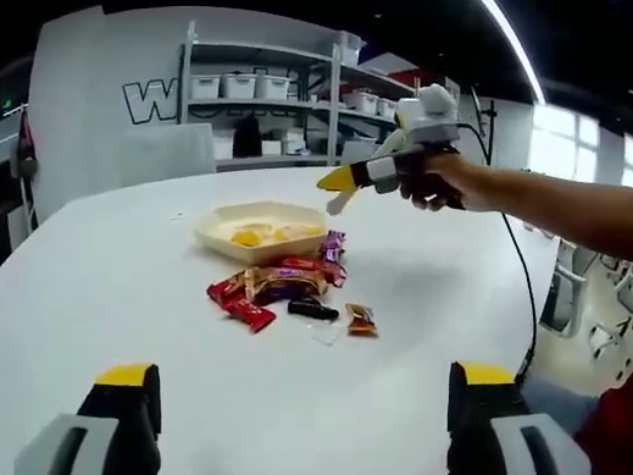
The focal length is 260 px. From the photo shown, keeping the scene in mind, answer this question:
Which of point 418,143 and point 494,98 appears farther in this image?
point 494,98

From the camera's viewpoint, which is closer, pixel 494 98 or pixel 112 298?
pixel 112 298

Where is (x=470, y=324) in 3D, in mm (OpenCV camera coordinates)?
(173, 92, 238)

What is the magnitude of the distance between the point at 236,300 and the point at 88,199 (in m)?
0.952

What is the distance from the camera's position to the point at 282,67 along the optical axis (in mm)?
2523

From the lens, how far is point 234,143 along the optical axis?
2369mm

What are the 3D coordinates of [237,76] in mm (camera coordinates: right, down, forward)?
(-666, -1425, 1865)

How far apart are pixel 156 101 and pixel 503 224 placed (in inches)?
110.47

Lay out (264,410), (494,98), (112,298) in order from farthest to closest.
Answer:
(494,98) > (112,298) > (264,410)

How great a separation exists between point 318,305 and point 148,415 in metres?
0.201

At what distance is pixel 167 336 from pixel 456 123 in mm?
379

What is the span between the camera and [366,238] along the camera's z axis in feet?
1.477

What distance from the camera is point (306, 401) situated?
0.509ft

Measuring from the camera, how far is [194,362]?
175 mm

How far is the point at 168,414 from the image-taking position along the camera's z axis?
0.124 meters

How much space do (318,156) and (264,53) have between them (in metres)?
1.227

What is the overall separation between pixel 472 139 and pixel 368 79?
255.5cm

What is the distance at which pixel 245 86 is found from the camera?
1.954m

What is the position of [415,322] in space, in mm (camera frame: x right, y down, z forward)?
(103, 86, 242)

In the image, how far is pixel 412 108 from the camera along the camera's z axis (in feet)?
0.867

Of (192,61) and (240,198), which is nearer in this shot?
(240,198)

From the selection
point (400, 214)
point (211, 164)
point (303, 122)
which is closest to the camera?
point (400, 214)

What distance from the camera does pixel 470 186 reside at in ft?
0.839
